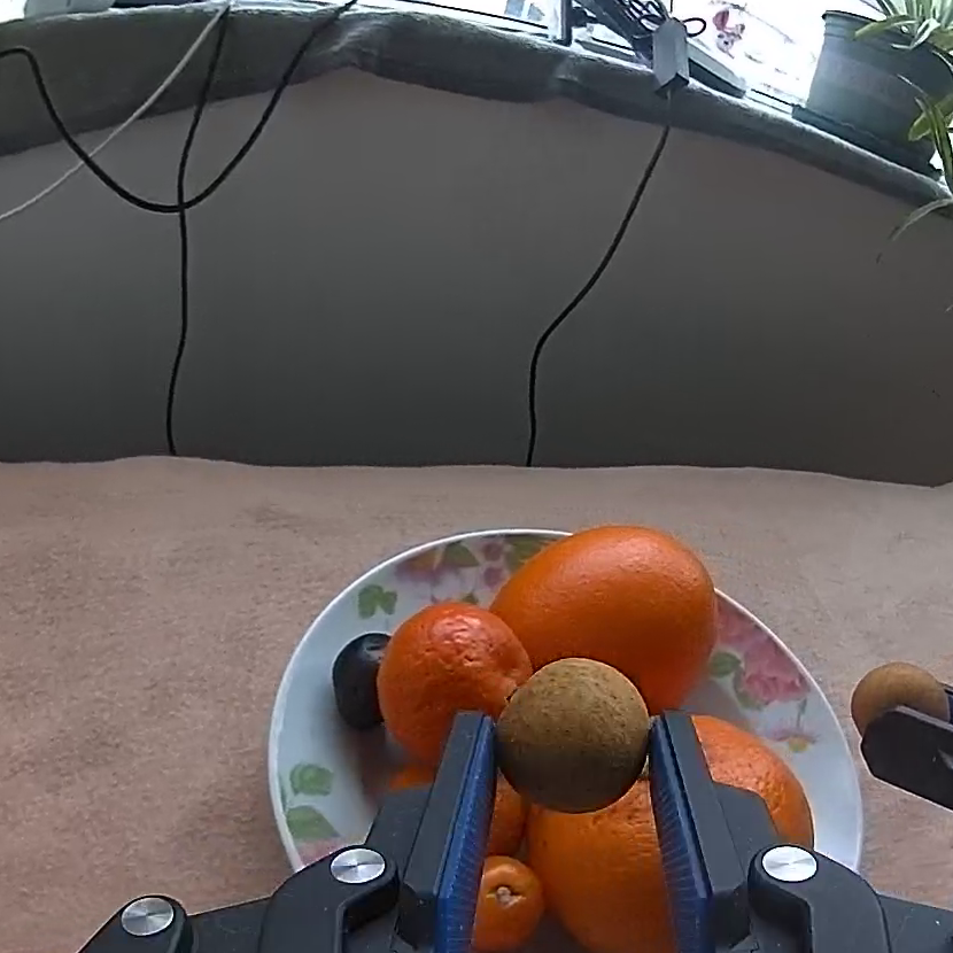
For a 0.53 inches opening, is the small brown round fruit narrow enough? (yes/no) No.
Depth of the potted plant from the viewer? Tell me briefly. About 14.7 inches.
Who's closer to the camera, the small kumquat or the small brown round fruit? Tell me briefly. Looks like the small brown round fruit.
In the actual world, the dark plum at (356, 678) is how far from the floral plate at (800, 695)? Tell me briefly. The distance is about 5.9 inches.
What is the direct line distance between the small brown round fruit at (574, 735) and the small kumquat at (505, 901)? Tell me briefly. ~2.5 inches
